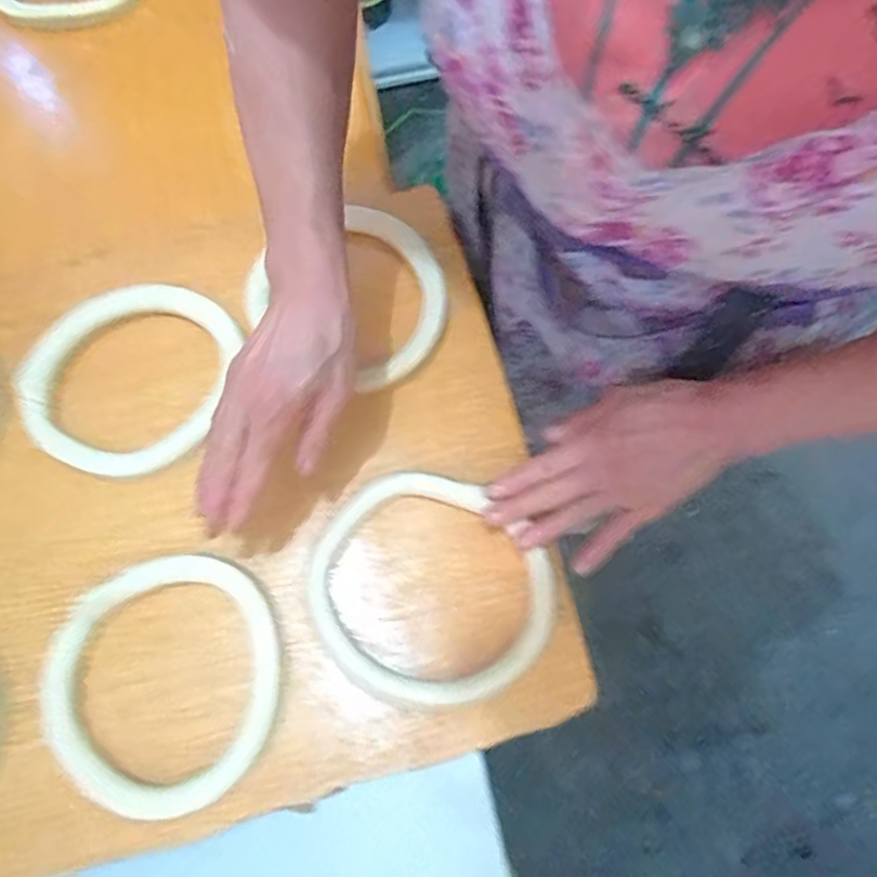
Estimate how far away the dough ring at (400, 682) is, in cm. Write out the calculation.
Edges: (307, 590), (556, 590)
Physical size ≈ 17.0 cm
Apparent size = 556 - 307 = 249 px
Focal length ≈ 630 px
Distance from the camera = focal length * physical size / apparent size = 630 * 17.0 / 249 = 43.0 cm
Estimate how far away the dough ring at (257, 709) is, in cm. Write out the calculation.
Edges: (162, 556), (162, 820)
Physical size ≈ 17.2 cm
Apparent size = 820 - 556 = 264 px
Distance from the camera = focal length * physical size / apparent size = 630 * 17.2 / 264 = 41.0 cm
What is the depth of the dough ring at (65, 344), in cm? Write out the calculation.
Edges: (14, 380), (224, 380)
Physical size ≈ 16.3 cm
Apparent size = 224 - 14 = 210 px
Distance from the camera = focal length * physical size / apparent size = 630 * 16.3 / 210 = 48.9 cm
